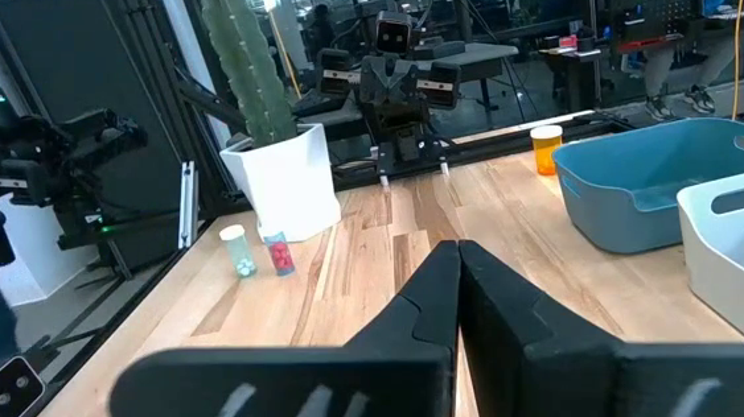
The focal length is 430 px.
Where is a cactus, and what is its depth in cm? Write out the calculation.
Location: (237, 38)
Opposite edges: (223, 68), (269, 50)
Size in the image = √((269 − 223)² + (68 − 50)²) = 49 px
Real size ≈ 6.4 cm
Depth = focal length × real size / size in the image = 430 × 6.4 / 49 = 56.2 cm
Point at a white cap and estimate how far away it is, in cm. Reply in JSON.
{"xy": [231, 231], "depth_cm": 51.8}
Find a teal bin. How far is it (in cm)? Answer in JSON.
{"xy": [625, 170], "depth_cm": 51.1}
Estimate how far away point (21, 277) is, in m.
2.45
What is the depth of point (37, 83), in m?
2.39
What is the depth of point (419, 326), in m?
0.06
